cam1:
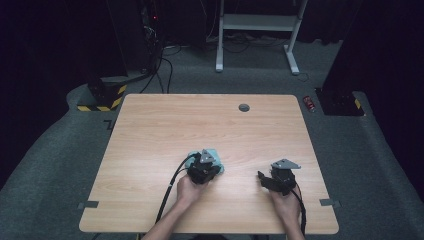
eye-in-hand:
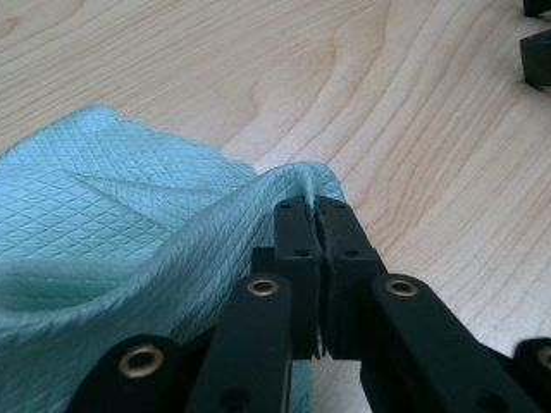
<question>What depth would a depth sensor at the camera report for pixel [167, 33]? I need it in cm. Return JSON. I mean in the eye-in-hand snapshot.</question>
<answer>{"answer_cm": 16.3}</answer>
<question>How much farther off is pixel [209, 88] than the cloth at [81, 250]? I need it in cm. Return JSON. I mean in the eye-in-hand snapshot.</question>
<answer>{"answer_cm": 5.7}</answer>
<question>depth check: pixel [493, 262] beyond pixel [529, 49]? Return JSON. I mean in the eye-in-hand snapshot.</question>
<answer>{"answer": false}</answer>
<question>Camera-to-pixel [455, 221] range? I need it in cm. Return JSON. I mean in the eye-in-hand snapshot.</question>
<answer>{"answer_cm": 13.2}</answer>
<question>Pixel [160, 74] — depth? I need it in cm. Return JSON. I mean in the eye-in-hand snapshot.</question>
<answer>{"answer_cm": 15.1}</answer>
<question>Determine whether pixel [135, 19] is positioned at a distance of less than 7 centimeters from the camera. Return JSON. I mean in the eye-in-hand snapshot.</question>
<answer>{"answer": false}</answer>
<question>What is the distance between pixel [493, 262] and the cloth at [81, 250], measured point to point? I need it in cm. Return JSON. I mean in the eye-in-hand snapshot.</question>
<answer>{"answer_cm": 12.7}</answer>
